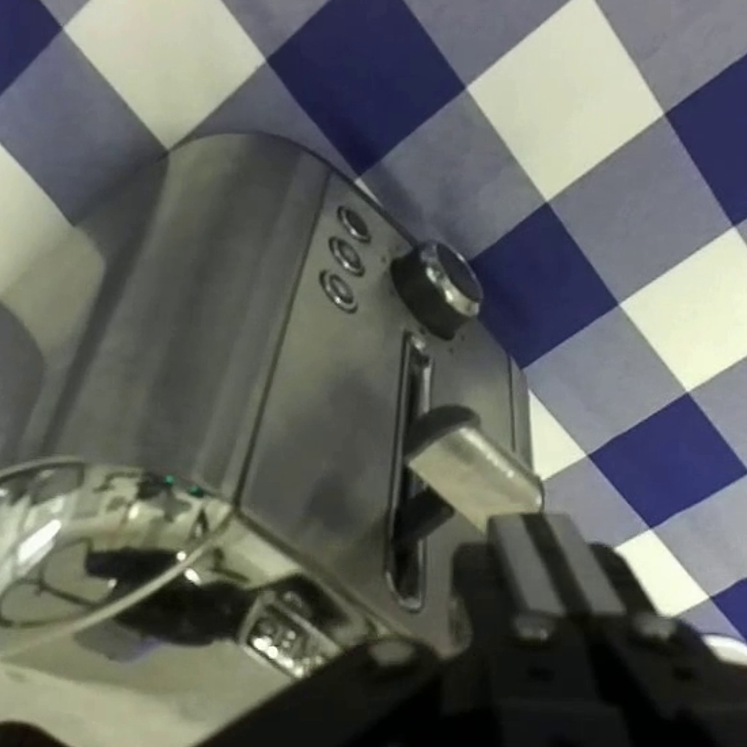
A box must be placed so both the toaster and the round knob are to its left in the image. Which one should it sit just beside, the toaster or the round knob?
the round knob
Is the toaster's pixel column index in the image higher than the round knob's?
no
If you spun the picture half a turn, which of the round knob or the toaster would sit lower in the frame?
the round knob
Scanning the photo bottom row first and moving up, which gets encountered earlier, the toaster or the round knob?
the toaster
